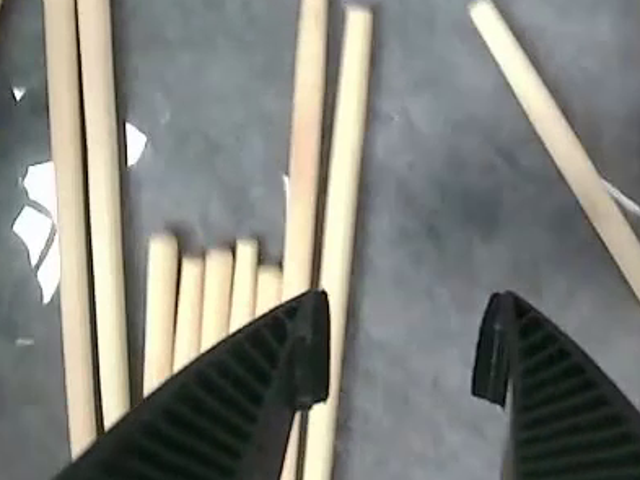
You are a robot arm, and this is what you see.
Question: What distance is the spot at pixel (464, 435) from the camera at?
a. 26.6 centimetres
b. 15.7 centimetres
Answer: b.

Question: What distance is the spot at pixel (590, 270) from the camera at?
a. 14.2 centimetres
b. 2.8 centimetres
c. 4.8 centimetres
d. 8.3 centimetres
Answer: a.

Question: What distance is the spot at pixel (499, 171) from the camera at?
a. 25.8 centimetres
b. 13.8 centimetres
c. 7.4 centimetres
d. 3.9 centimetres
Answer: b.

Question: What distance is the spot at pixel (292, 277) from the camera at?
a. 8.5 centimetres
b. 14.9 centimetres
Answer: b.

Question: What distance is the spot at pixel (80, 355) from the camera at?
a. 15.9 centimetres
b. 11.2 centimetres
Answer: a.

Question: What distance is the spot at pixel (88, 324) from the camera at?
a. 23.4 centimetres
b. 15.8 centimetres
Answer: b.

